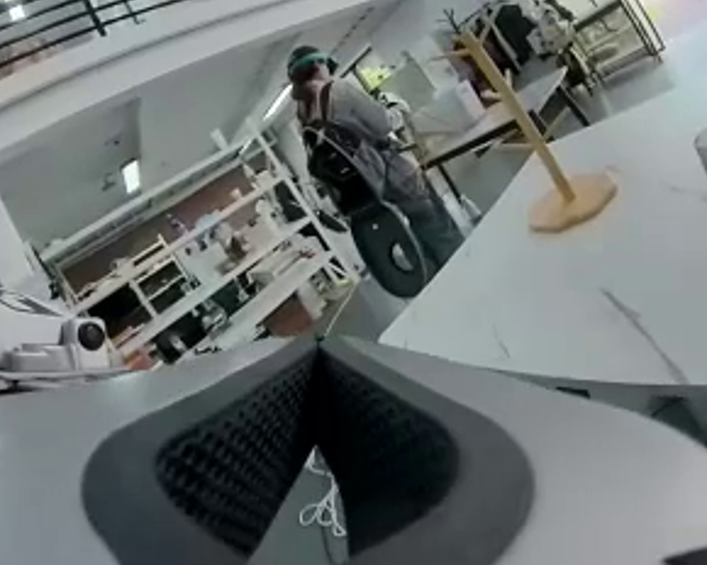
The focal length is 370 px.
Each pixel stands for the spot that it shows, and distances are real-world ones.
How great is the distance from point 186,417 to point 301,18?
3.967 m

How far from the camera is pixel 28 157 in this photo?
2.467 meters

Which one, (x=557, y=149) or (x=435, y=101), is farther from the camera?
(x=435, y=101)

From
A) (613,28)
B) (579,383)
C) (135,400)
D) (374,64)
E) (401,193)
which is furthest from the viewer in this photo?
(374,64)

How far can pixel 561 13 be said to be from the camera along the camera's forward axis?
3001 millimetres

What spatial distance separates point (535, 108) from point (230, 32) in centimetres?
269.9

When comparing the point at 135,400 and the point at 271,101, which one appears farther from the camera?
the point at 271,101

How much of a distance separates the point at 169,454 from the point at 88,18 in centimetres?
377.2

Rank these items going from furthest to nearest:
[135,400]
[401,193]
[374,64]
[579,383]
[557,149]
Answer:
[374,64] > [401,193] > [557,149] > [579,383] > [135,400]

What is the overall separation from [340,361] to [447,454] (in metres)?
0.041

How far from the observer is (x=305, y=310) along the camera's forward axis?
132.40 inches

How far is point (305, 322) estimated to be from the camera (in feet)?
11.045

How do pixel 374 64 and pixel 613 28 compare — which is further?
pixel 374 64

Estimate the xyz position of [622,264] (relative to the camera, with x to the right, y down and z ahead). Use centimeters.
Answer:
(31.9, -0.4, 39.8)

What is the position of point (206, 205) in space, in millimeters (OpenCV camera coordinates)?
(-1235, -598, 2893)

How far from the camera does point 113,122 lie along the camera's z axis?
2.951 meters

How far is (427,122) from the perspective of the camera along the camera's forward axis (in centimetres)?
211.8

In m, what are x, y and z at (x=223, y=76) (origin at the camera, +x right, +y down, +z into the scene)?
(-1.413, -2.146, 3.345)

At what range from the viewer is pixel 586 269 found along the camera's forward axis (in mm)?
440

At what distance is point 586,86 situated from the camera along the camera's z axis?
3376 millimetres

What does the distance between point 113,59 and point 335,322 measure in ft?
9.083

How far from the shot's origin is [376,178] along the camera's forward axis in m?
1.551

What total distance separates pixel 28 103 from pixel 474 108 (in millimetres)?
3109
